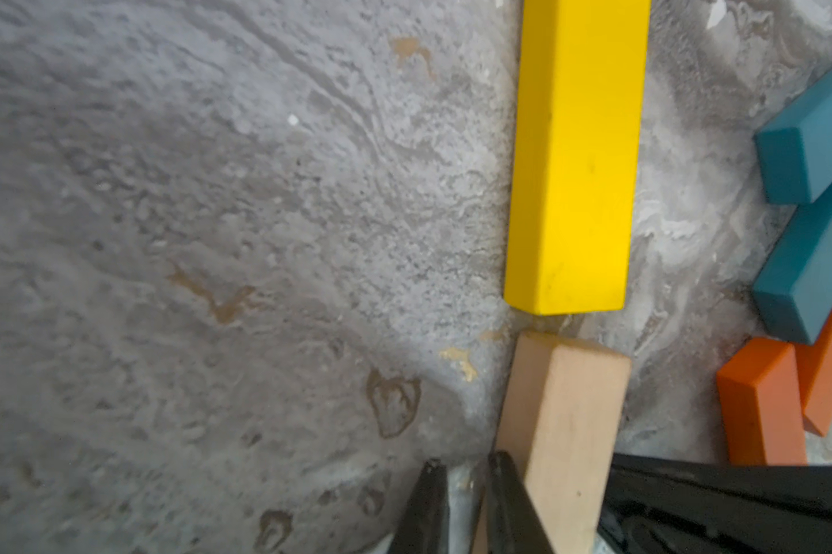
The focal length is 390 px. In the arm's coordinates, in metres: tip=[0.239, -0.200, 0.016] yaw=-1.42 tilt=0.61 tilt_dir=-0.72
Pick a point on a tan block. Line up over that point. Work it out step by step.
Tan block: at (558, 424)
Where the gripper would land: (461, 461)
Gap right in the picture ≈ 0.016 m
Gap up in the picture ≈ 0.013 m
Picture right, in the arm's axes = (cos(yaw), sin(yaw)) = (cos(-1.42), sin(-1.42)) = (0.150, -0.989)
Picture up, in the arm's axes = (-sin(yaw), cos(yaw)) = (0.989, 0.150)
Move = gap right · picture right + gap up · picture up = 0.016 · (0.150, -0.989) + 0.013 · (0.989, 0.150) = (0.015, -0.014) m
Goal = tip + move = (0.239, -0.200) + (0.015, -0.014) = (0.254, -0.214) m
Length of the move = √(0.015² + (-0.014)²) = 0.021 m
Lined up before moving (within 0.02 m)? 0.021 ≥ 0.02, so no
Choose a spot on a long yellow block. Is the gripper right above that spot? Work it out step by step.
Long yellow block: at (577, 107)
Where the gripper would land: (461, 461)
Gap right in the picture ≈ 0.021 m
Gap up in the picture ≈ 0.081 m
Picture right, in the arm's axes = (cos(yaw), sin(yaw)) = (cos(-1.42), sin(-1.42)) = (0.150, -0.989)
Picture up, in the arm's axes = (-sin(yaw), cos(yaw)) = (0.989, 0.150)
Move = gap right · picture right + gap up · picture up = 0.021 · (0.150, -0.989) + 0.081 · (0.989, 0.150) = (0.083, -0.009) m
Goal = tip + move = (0.239, -0.200) + (0.083, -0.009) = (0.322, -0.209) m
Length of the move = √(0.083² + (-0.009)²) = 0.083 m
Lined up (within 0.02 m)? 0.083 ≥ 0.02, so no
